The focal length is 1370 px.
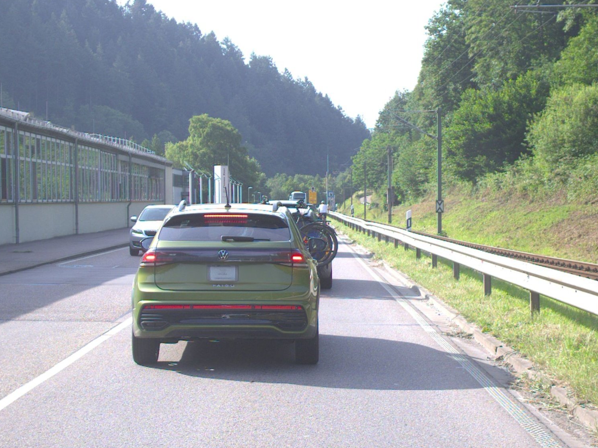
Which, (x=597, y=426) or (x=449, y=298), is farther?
(x=449, y=298)

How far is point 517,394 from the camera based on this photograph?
11.3 m

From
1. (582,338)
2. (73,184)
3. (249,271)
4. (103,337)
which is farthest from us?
(73,184)

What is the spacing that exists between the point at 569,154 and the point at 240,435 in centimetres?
6582

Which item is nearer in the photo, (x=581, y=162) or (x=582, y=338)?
(x=582, y=338)

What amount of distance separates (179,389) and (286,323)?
1.04 meters

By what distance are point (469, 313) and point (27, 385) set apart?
8500 mm

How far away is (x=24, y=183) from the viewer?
1755 inches

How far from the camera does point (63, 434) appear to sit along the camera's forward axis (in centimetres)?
915

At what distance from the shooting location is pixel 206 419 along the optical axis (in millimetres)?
9657

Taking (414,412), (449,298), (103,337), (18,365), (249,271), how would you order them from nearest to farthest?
1. (414,412)
2. (249,271)
3. (18,365)
4. (103,337)
5. (449,298)

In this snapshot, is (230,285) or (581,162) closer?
(230,285)

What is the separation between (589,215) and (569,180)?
15.4m

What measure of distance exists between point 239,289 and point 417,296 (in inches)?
484

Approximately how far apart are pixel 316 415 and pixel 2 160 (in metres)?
32.7

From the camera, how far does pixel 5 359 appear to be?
13.4 m

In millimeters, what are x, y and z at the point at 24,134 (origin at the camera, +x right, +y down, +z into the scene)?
(-8928, -2900, 44590)

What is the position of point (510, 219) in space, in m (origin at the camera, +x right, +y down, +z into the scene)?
(12.33, -0.26, 79.70)

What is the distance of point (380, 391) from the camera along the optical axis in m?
11.2

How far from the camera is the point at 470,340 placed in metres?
15.9

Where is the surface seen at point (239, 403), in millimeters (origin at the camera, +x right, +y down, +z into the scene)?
(-465, 1402, 10717)

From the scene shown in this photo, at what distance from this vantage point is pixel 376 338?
52.1ft

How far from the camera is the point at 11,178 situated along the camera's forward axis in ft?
140
